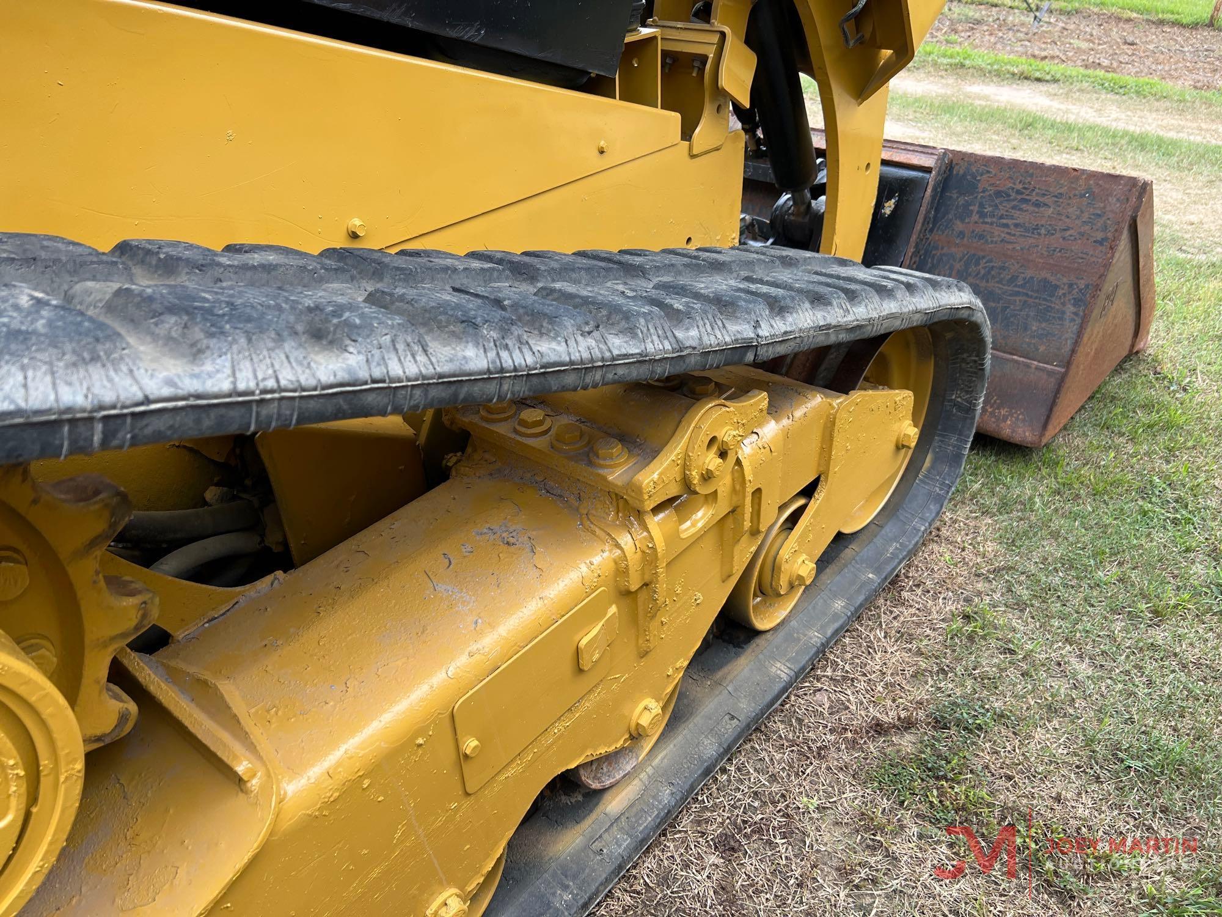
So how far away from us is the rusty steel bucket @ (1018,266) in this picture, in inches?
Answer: Around 106.8 in
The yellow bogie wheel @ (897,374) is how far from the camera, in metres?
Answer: Around 2.427 m
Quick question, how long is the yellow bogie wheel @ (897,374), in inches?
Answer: Around 17.9 in
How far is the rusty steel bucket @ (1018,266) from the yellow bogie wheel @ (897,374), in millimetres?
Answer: Around 549 mm
